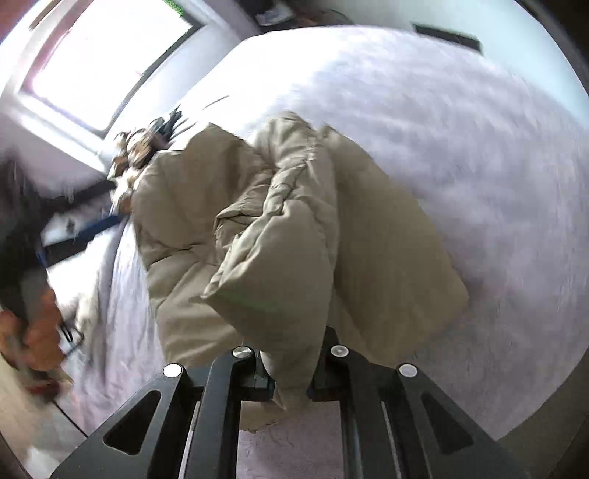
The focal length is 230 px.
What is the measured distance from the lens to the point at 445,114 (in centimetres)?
20.3

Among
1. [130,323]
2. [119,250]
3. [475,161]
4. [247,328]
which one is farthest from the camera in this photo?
[119,250]

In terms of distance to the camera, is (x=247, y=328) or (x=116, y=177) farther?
(x=116, y=177)

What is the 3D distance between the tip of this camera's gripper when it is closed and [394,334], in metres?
0.098

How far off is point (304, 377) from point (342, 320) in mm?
112

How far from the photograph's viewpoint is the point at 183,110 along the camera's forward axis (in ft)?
3.236

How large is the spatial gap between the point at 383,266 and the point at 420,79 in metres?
0.314

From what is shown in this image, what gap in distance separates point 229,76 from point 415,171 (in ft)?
3.312

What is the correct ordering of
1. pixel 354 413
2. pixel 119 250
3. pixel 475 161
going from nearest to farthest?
pixel 354 413 < pixel 475 161 < pixel 119 250

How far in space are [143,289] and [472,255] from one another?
2.182ft

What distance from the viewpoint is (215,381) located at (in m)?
0.063

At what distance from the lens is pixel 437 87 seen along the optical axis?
0.708 feet

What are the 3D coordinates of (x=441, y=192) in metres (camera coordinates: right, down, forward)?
(0.155, -0.058, 0.191)

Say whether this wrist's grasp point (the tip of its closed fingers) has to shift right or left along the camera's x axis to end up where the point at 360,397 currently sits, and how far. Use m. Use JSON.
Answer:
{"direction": "right", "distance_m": 0.020}

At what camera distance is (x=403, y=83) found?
0.834 feet

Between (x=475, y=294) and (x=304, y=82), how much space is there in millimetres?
511

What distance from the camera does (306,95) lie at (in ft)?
1.282

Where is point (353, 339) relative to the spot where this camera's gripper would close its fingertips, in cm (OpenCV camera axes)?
(5.0, 3.6, 4.2)

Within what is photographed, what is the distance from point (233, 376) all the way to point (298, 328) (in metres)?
0.028

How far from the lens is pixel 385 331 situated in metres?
0.167

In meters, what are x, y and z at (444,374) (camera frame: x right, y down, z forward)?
(0.131, 0.106, 0.139)

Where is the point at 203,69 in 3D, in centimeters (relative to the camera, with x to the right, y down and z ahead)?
(-69.6, -144.6, 130.6)

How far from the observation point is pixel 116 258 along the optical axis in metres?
0.775

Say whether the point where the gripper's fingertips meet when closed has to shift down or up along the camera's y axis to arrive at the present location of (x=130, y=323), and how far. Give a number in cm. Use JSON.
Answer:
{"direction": "down", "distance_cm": 17.5}

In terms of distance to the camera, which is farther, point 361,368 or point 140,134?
point 140,134

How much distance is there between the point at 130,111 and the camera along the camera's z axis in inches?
51.40

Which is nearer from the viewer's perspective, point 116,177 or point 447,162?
point 447,162
